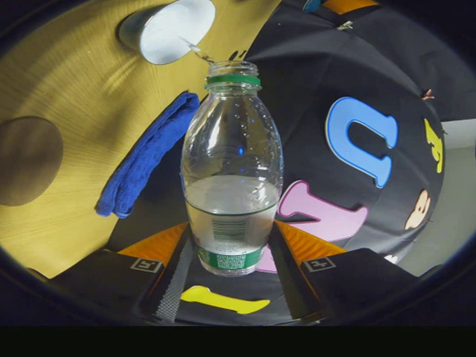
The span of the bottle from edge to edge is 59 mm.
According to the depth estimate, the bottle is 98 mm from the camera.
